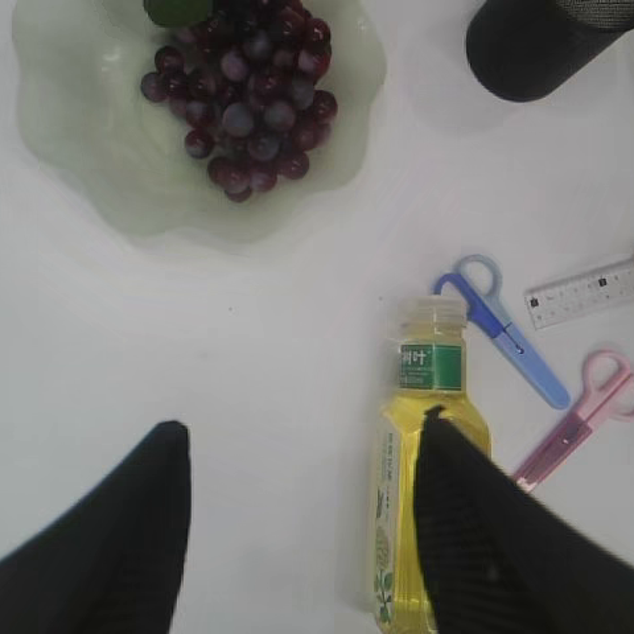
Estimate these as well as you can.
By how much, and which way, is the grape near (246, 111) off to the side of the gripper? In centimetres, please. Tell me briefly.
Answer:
From here, 3.1 centimetres left.
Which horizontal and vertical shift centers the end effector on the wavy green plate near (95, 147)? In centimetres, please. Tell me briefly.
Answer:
You'd go 12.7 centimetres left and 1.3 centimetres up.
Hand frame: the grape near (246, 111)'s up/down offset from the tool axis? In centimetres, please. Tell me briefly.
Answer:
Should be 3.7 centimetres up.
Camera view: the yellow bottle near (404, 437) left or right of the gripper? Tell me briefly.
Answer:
My answer: right.
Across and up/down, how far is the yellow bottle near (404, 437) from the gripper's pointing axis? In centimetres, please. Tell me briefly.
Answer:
You'd move 6.2 centimetres right and 14.2 centimetres down.
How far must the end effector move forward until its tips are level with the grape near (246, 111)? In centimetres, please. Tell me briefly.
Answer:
28.5 centimetres along the approach axis.
